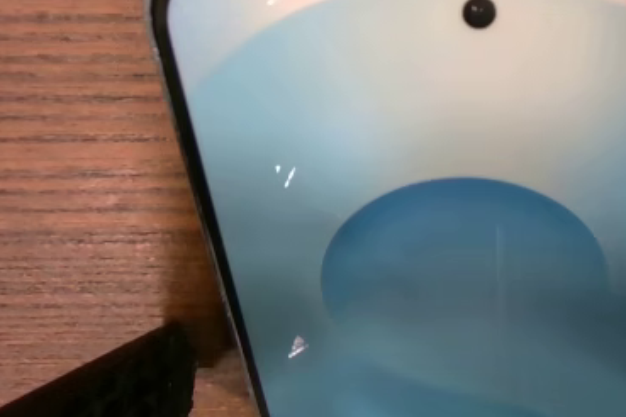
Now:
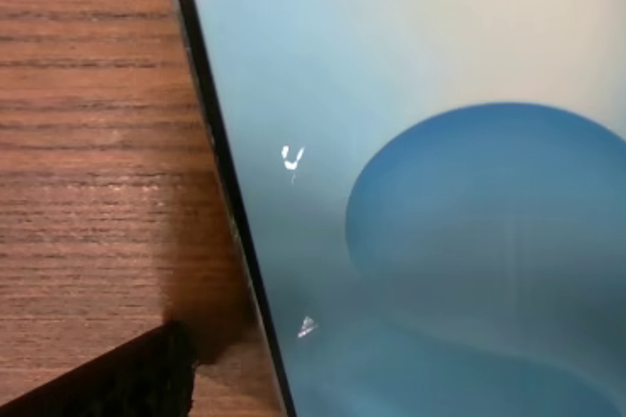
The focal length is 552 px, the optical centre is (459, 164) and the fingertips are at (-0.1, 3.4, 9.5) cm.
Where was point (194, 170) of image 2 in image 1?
[184, 229]
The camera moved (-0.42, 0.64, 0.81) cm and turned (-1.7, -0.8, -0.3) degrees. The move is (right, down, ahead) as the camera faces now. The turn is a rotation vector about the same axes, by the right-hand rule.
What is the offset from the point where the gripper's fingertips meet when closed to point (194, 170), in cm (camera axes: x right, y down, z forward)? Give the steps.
Match in image 1: (184, 229)
Lens distortion: small
Without the rotation = (184, 229) rotated by (1.7, 0.8, 0.3) degrees = (194, 211)
Parallax in y = 211 − 170 = 41 px
Pixels from centre = 211 − 164 = 47 px
Depth = (focal length × move down − pixels from centre × move ahead) ÷ parallax = (552 × 0.64 − 47 × 0.81) ÷ 41 = (353.28 − 38.07) ÷ 41 = 315.21 ÷ 41 = 7.7 cm
Right of the camera = (x − centre x) × depth ÷ focal length = (194 − 459) × 7.7 ÷ 552 = -3.7 cm
Down from the camera = (y − centre y) × depth ÷ focal length = (170 − 164) × 7.7 ÷ 552 = 0.1 cm
Offset = (right, down, depth) − fingertips = (-3.7, 0.1, 7.7) − (-0.1, 3.4, 9.5) = (-3.6, -3.3, -1.8) cm
If I closed now, would that point be between the fingertips? no
